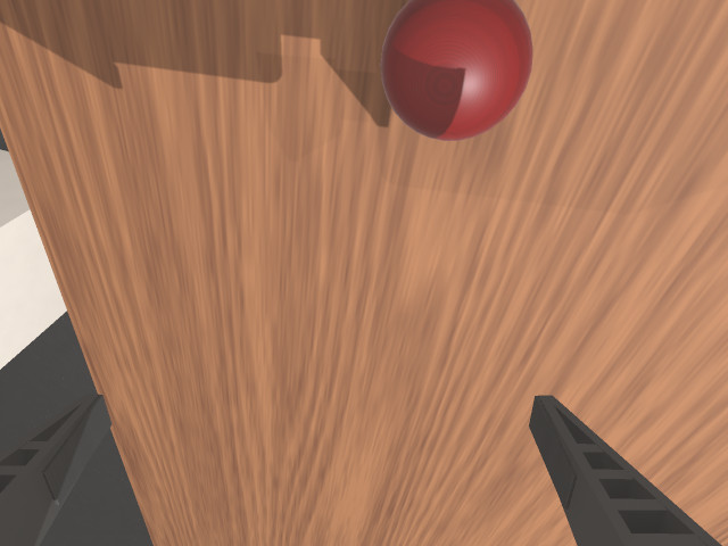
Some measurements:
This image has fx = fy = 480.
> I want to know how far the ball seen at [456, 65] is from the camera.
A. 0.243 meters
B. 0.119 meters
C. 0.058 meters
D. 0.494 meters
B
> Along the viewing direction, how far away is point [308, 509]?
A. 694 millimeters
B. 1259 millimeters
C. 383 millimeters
C
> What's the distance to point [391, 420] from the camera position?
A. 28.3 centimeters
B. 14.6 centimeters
A
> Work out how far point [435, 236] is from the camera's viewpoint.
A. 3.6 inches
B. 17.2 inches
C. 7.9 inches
C
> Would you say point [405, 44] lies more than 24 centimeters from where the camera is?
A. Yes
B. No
B
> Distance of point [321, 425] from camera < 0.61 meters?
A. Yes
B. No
A
